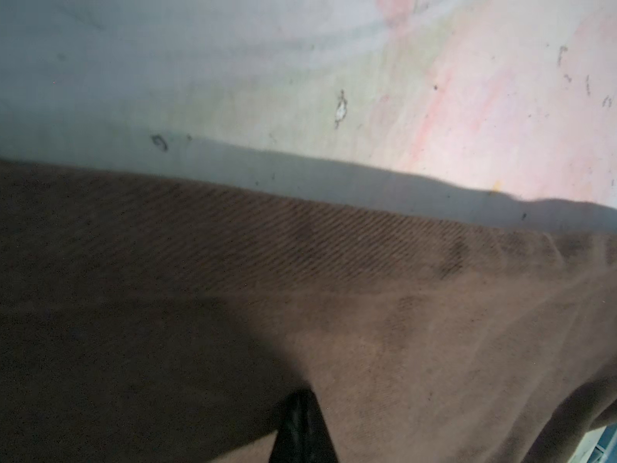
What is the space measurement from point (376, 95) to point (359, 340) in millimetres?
74

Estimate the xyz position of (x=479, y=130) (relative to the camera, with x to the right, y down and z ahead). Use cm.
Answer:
(6.6, -3.6, 10.5)

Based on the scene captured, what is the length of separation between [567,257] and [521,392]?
0.094 meters

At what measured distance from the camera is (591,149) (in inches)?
5.92

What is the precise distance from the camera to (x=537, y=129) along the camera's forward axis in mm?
122

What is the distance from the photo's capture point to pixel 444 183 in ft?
0.337

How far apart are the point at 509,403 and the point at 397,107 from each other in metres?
0.190

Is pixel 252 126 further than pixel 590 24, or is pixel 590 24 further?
pixel 590 24

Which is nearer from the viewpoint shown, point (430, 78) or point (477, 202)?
point (430, 78)

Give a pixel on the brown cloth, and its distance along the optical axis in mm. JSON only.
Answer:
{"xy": [380, 320], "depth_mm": 91}

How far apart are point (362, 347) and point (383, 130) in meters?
0.068

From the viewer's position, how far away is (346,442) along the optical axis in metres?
0.102

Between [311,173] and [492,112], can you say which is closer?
[311,173]

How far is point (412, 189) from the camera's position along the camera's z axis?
9.6 centimetres

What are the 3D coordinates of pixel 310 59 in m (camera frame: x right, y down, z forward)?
(0.000, -0.041, 0.068)

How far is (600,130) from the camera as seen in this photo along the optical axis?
0.149 meters

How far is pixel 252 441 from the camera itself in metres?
0.082

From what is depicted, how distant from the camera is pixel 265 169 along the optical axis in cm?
7.0
